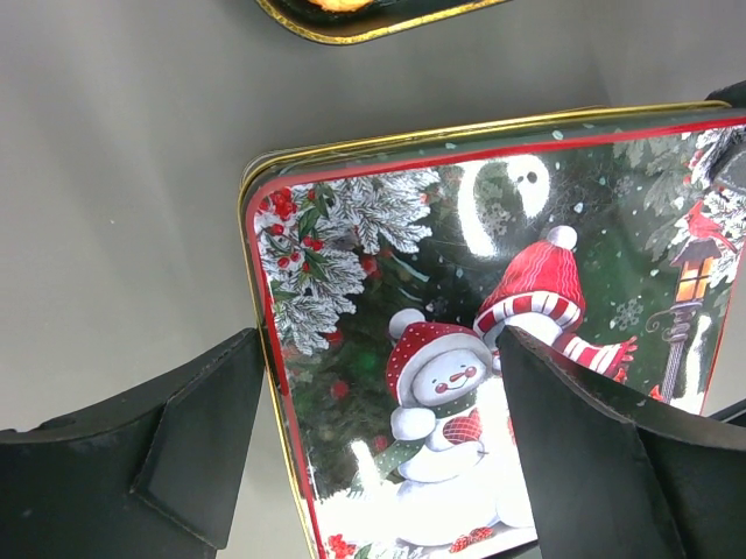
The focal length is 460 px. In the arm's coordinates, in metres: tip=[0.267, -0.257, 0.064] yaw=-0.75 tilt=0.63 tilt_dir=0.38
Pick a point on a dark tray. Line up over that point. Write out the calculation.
Dark tray: at (381, 18)
Spot straight below the gripper: (381, 338)
Error right in the picture ≈ 0.011 m
Error up in the picture ≈ 0.102 m
Picture right, in the arm's axes = (cos(yaw), sin(yaw)) = (cos(-0.75), sin(-0.75)) = (0.732, -0.682)
Picture up, in the arm's axes = (-sin(yaw), cos(yaw)) = (0.682, 0.732)
Move = error right × picture right + error up × picture up = 0.011 × (0.732, -0.682) + 0.102 × (0.682, 0.732) = (0.078, 0.067) m
Target = tip + move = (0.267, -0.257) + (0.078, 0.067) = (0.345, -0.190) m
Length of the move = √(0.078² + 0.067²) = 0.103 m
Lined up before moving (within 0.02 m)? 0.103 ≥ 0.02, so no
